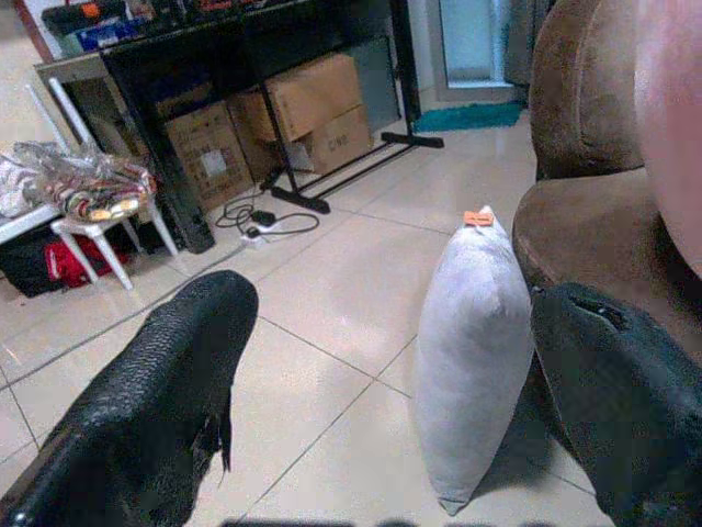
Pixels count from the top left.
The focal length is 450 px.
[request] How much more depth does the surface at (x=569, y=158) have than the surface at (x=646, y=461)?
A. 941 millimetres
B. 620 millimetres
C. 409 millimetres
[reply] B. 620 millimetres
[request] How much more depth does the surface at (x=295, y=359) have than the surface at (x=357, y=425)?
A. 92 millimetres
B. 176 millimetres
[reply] B. 176 millimetres
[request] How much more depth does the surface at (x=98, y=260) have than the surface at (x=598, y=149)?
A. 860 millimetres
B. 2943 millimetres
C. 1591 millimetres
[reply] A. 860 millimetres
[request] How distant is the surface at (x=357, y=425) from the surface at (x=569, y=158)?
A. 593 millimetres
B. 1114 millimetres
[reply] A. 593 millimetres
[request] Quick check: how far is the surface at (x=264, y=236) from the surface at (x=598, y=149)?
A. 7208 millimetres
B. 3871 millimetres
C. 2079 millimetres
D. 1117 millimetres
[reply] D. 1117 millimetres
